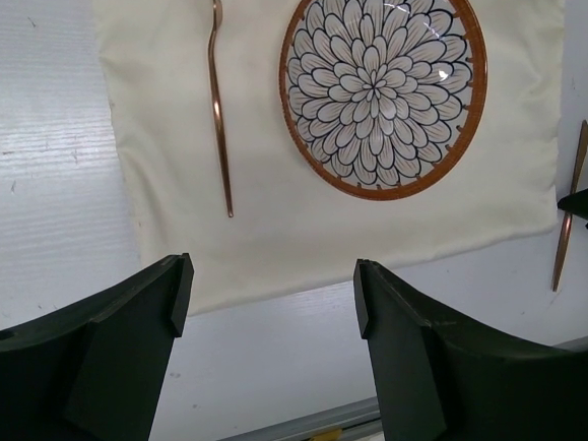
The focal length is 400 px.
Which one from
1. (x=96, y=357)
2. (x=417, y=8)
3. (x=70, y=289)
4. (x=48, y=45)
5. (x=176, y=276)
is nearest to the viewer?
(x=96, y=357)

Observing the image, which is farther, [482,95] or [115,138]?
[482,95]

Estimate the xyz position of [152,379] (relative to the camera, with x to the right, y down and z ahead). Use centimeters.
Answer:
(-4.2, 4.7, 11.7)

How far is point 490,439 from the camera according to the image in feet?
0.198

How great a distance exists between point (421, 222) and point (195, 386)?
0.281 metres

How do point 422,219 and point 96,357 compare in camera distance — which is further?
point 422,219

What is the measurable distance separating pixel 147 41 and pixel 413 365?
0.308m

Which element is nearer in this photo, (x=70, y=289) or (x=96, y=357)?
(x=96, y=357)

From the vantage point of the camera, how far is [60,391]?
70mm

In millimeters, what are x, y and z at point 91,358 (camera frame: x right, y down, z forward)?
(-42, 28, 81)

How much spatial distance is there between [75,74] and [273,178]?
0.176 m

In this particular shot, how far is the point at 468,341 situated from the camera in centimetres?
7.4

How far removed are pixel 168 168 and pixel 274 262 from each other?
0.420ft

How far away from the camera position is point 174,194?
33.4cm

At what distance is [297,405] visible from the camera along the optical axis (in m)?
0.424

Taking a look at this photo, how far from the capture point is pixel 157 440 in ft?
1.243

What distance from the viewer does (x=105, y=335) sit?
87mm

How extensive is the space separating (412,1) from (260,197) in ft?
0.728

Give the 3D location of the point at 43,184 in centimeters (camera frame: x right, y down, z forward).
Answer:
(-19.5, -2.8, 30.4)

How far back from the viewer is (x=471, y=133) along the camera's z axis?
382mm

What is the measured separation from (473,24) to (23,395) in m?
0.416

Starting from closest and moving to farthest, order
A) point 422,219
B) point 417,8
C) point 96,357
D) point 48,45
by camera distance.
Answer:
point 96,357
point 48,45
point 417,8
point 422,219

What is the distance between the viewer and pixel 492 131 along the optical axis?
42.9cm
